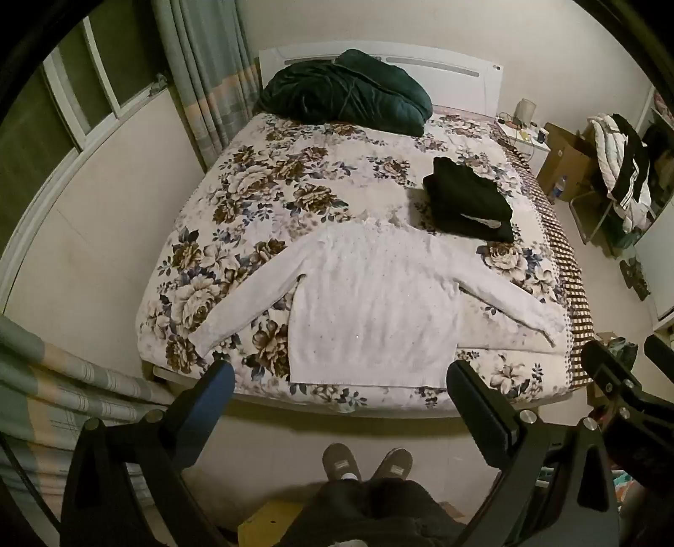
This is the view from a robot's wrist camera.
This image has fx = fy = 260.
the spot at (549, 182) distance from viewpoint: 1.51 metres
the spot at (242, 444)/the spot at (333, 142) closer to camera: The spot at (242, 444)
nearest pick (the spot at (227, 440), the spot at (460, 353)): The spot at (460, 353)
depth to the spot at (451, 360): 0.64 metres
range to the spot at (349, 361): 0.66 metres
